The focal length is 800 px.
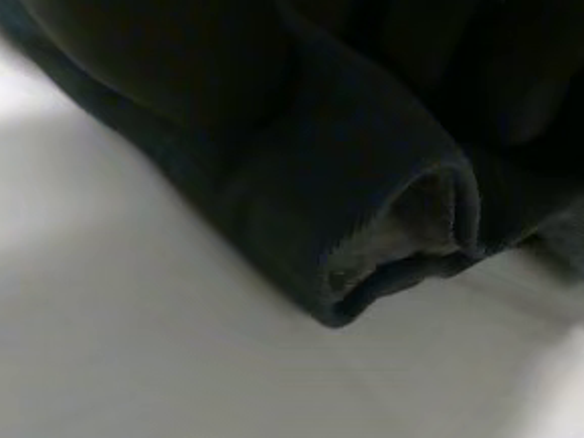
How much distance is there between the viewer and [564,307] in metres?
0.14

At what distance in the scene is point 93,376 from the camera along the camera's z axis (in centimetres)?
10.1

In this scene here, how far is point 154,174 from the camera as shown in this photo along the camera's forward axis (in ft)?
0.41

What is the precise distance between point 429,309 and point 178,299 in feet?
0.13

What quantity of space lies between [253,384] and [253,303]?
0.041ft

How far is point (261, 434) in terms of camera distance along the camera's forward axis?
103 millimetres

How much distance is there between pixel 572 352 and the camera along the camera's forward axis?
5.14 inches

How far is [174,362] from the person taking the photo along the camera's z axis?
4.13 inches

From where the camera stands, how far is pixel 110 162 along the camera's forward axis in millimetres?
122

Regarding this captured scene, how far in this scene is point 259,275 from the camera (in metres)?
0.12

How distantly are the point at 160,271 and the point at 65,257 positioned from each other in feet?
0.04

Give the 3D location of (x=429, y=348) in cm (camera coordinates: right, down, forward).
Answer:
(2.1, 2.0, 12.0)

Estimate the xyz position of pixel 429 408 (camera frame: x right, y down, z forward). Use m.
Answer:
(0.020, 0.027, 0.113)

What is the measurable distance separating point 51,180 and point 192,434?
0.04m

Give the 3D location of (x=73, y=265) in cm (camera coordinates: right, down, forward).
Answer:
(-2.8, 0.6, 10.9)

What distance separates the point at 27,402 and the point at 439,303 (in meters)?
0.06

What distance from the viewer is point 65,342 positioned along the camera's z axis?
0.336ft

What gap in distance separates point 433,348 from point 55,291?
2.13 inches
